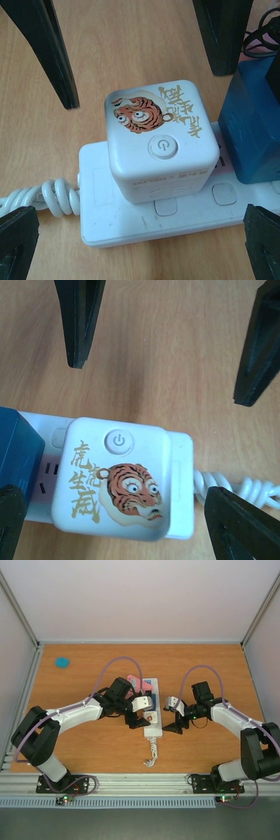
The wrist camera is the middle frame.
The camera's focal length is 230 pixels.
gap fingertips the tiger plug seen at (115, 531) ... 1.7 centimetres
